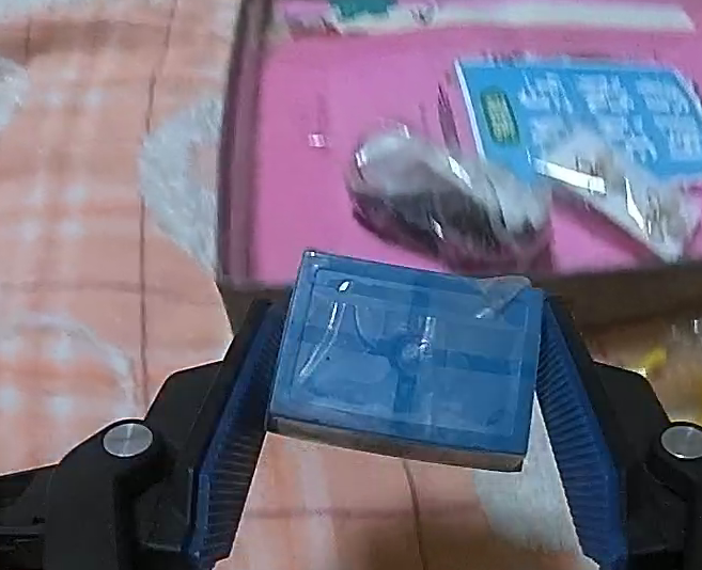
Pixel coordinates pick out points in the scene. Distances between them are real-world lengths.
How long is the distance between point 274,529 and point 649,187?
18.9 centimetres

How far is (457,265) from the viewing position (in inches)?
9.02

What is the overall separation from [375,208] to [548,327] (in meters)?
0.14

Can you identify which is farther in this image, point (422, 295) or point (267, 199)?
point (267, 199)

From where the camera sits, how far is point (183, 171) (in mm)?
264

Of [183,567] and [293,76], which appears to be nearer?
[183,567]

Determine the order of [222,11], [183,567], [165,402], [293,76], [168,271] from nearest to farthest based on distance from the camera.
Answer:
[183,567] < [165,402] < [168,271] < [293,76] < [222,11]

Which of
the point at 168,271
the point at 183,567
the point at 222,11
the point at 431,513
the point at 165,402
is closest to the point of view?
the point at 183,567

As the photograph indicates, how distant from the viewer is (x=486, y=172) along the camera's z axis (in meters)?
0.22

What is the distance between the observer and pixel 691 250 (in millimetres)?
238

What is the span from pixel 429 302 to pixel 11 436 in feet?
0.52

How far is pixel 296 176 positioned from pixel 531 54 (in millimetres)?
143

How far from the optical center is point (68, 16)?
1.003 ft

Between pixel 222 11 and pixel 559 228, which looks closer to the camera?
pixel 559 228

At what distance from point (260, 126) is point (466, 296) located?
19.5 cm

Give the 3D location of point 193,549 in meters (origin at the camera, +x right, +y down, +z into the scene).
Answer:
(-0.018, 0.031, 0.071)

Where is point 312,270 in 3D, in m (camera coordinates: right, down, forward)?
(-0.006, -0.002, 0.108)

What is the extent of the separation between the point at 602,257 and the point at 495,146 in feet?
0.22

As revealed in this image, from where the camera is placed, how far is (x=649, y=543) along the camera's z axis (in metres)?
0.07

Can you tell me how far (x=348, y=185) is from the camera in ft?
0.78

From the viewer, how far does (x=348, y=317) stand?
10.4 centimetres

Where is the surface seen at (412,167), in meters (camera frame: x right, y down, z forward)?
(0.022, -0.041, 0.227)

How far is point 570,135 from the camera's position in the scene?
27.2 centimetres
